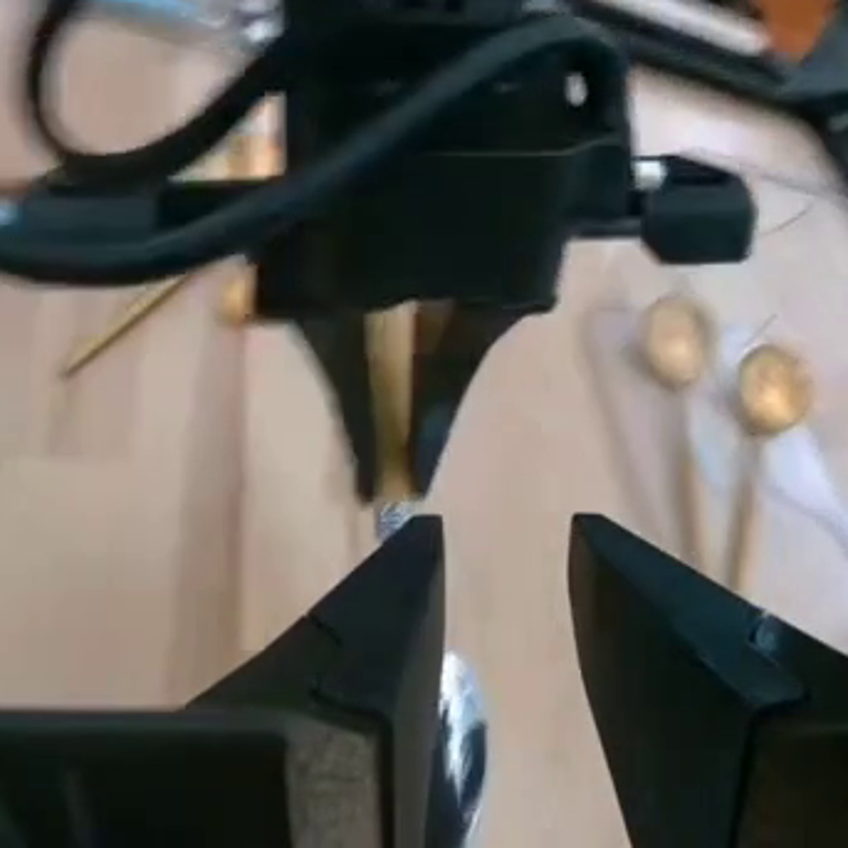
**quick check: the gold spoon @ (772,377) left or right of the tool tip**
Right

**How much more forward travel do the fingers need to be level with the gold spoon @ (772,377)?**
14.0 in

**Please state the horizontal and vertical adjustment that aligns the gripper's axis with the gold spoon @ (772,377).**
Right: 7.6 in and down: 3.8 in

